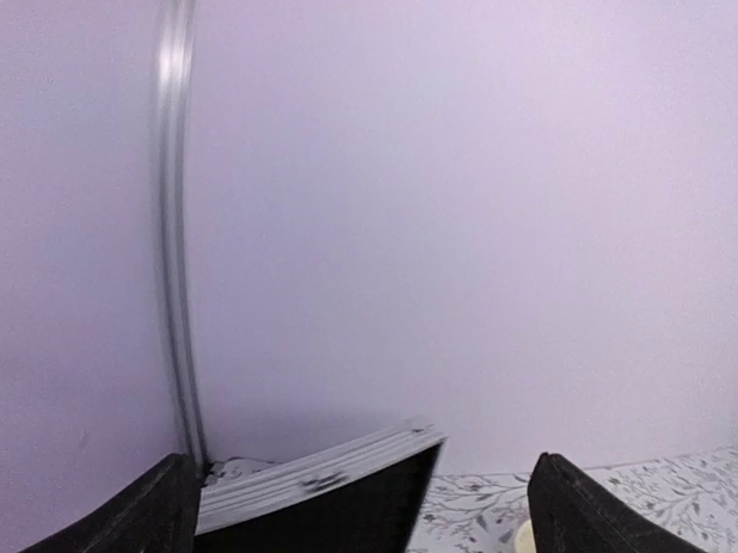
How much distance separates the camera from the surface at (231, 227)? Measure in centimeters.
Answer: Somewhere near 45.5 centimeters.
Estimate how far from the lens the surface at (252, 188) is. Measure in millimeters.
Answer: That's 441 millimeters.
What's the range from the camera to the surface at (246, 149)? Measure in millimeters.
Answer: The surface at (246, 149) sits about 429 millimeters away.
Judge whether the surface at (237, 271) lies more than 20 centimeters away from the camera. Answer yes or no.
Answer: Yes.
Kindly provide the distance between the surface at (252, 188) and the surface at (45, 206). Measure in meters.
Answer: Best guess: 0.231 meters.
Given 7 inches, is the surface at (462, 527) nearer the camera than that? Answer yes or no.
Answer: No.
